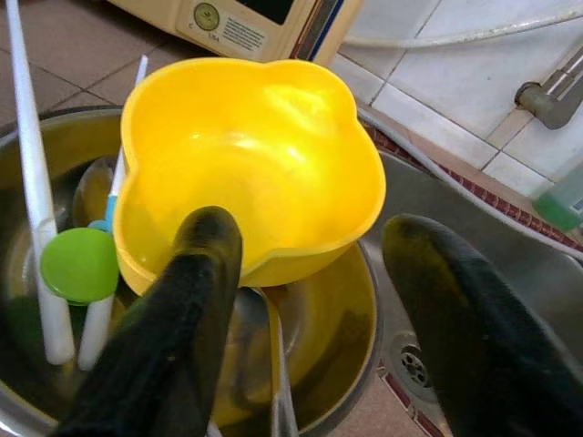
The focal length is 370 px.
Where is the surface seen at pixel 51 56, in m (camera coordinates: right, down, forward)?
(-0.145, -0.097, 0.213)

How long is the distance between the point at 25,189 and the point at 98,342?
0.057 metres

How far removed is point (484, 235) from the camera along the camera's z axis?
0.469 meters

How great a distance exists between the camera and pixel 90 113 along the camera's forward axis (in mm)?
152

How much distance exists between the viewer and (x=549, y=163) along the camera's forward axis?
0.504 m

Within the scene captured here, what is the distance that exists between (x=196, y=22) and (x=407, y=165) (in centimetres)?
26.7

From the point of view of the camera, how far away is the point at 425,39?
41.0 centimetres

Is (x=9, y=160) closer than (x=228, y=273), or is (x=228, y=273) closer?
(x=228, y=273)

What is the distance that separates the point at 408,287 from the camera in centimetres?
9.1

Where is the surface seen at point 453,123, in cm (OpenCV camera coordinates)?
(20.8, -12.7, 47.4)

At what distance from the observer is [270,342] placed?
0.149m

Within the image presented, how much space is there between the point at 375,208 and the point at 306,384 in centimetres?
7.7

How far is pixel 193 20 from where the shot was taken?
26.1 centimetres

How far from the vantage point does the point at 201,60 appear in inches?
6.68

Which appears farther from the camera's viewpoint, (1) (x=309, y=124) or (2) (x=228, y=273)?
(1) (x=309, y=124)

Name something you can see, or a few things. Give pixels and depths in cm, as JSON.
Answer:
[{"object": "steel dish", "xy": [352, 360], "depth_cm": 14.1}]

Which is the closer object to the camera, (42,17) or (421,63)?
(42,17)

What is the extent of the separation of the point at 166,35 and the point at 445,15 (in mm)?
302
